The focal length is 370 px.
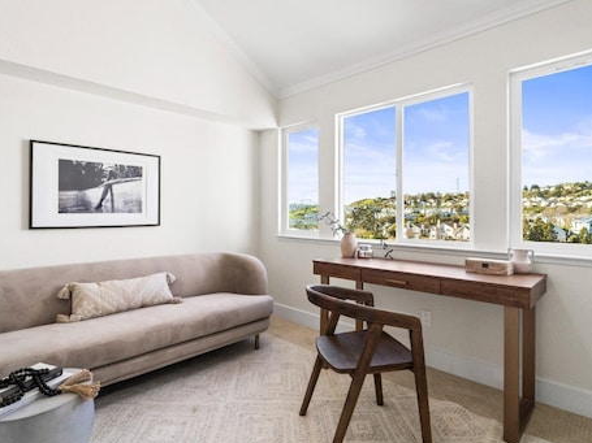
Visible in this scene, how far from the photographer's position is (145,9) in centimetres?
299

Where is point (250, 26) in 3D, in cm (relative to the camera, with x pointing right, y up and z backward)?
(-43, 184, -338)

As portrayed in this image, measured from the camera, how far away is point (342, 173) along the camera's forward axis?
3731 millimetres

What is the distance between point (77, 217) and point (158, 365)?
1.38 m

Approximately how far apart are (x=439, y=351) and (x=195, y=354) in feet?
6.05

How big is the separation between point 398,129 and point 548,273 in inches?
61.8

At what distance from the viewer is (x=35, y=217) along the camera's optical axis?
2736 millimetres

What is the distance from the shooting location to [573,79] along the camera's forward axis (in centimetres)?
235

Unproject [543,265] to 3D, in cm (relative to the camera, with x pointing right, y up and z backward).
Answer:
(157, -28, -240)

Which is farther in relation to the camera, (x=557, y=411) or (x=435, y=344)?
(x=435, y=344)

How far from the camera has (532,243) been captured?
8.29 ft

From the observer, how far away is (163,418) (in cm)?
219

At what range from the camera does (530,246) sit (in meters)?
2.53

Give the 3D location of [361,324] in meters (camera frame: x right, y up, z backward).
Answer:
(0.49, -0.78, -2.88)

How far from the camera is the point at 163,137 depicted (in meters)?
3.51

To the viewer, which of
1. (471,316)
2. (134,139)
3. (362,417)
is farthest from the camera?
(134,139)

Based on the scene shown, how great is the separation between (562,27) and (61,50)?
10.9 feet

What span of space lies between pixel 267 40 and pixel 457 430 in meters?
3.41

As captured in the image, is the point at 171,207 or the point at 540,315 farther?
the point at 171,207

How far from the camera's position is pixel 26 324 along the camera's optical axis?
2.50 meters

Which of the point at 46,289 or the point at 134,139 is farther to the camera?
the point at 134,139

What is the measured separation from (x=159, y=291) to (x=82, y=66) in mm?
1810

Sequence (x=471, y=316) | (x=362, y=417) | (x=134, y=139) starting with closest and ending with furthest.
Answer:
(x=362, y=417) → (x=471, y=316) → (x=134, y=139)
